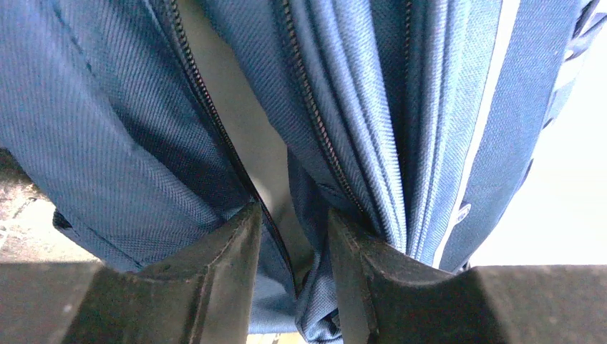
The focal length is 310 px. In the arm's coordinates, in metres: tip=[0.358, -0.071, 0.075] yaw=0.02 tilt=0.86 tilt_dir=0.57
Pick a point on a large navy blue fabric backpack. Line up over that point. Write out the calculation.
Large navy blue fabric backpack: pixel (384, 104)
Spot straight below the gripper: (293, 211)
Error right in the image ≈ -0.003 m
Error up in the image ≈ 0.061 m
Image right, in the arm's axes = (cos(yaw), sin(yaw)) = (cos(0.02), sin(0.02)) = (1.000, 0.020)
Image up, in the arm's axes = (-sin(yaw), cos(yaw)) = (-0.020, 1.000)
Move = error right × image right + error up × image up = -0.003 × (1.000, 0.020) + 0.061 × (-0.020, 1.000) = (-0.004, 0.061) m
Target = tip + move = (0.358, -0.071) + (-0.004, 0.061) = (0.354, -0.010) m
Length of the move = √((-0.004)² + 0.061²) = 0.061 m
Lined up to begin with (within 0.02 m)? 0.061 ≥ 0.02, so no
